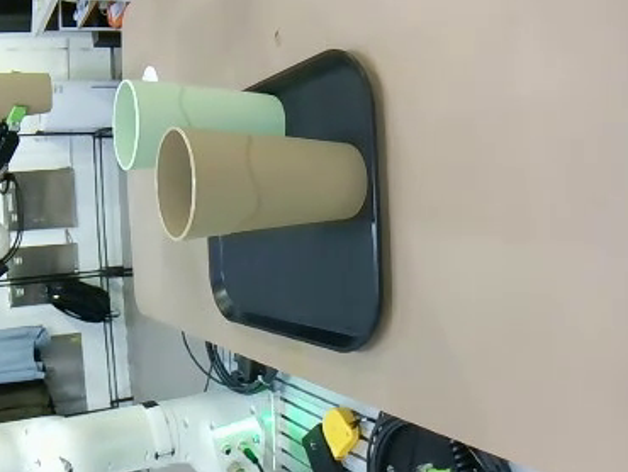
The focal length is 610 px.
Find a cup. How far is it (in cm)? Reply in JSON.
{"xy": [150, 107], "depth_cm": 52.2}
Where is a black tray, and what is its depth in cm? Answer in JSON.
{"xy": [304, 282], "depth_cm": 60.2}
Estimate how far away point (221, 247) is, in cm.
76.9
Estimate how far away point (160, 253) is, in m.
1.011
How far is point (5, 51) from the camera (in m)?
3.889
